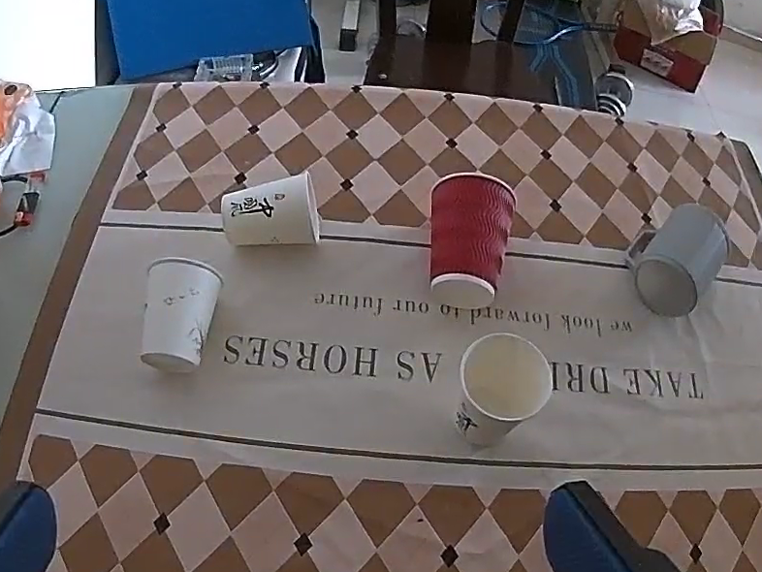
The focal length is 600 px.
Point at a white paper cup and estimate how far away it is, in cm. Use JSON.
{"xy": [181, 286], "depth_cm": 52.4}
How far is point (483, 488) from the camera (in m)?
0.478
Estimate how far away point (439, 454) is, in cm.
49.7
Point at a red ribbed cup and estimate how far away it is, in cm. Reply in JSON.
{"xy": [472, 207], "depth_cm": 53.6}
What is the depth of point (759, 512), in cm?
43.1
